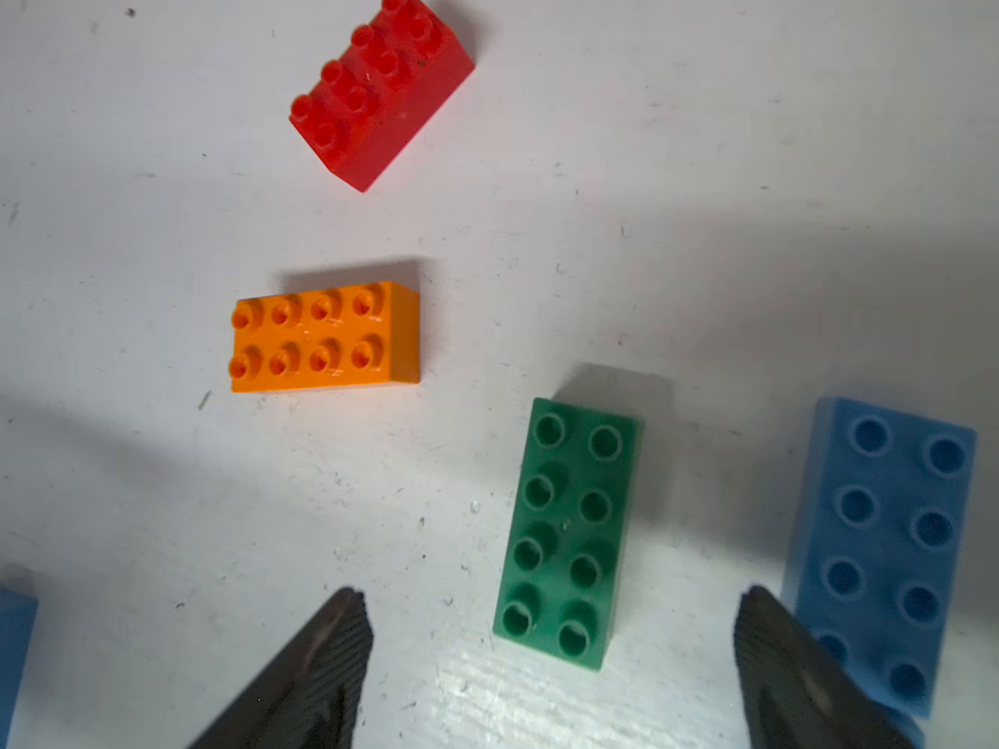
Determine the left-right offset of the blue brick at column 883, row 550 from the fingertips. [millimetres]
That's 79 millimetres to the right.

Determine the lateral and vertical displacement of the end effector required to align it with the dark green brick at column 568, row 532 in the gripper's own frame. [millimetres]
It's 4 millimetres to the right and 26 millimetres down in the gripper's frame.

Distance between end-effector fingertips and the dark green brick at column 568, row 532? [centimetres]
That's about 5.0 centimetres.

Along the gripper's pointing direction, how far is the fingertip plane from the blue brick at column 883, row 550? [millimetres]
Roughly 26 millimetres ahead of the tips.

